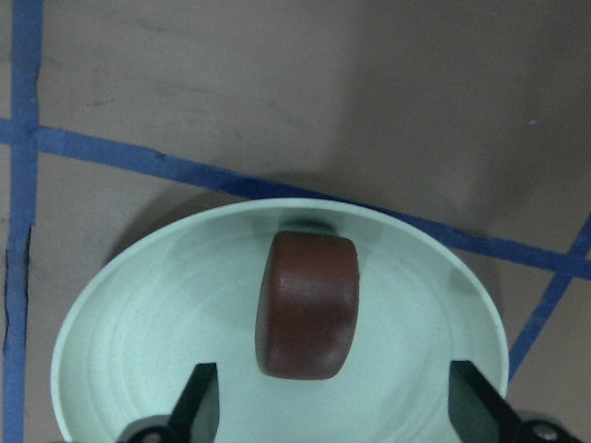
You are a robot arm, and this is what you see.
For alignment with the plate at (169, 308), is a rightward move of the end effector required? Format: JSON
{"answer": false}
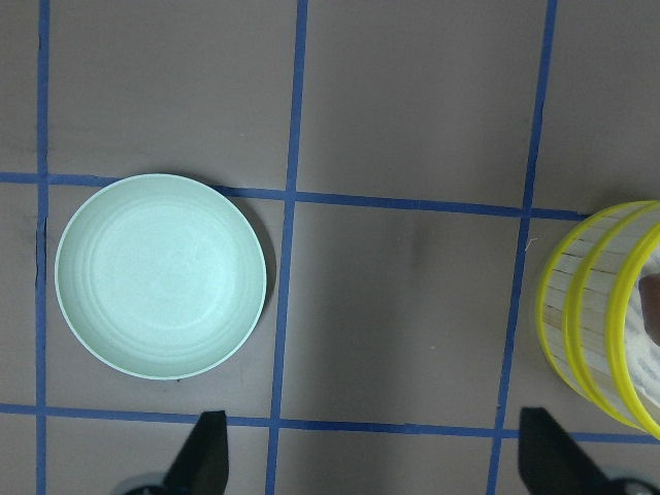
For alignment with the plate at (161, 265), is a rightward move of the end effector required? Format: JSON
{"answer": false}
